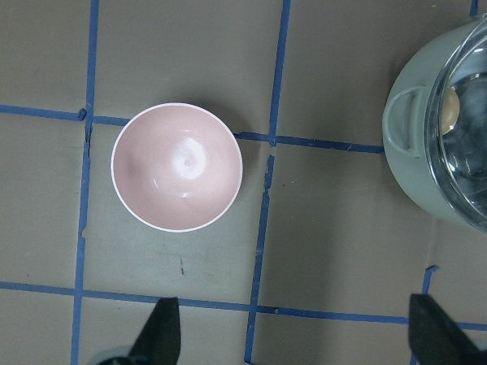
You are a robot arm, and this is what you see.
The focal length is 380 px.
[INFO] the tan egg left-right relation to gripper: right
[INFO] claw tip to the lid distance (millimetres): 405
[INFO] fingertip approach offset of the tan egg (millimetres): 281
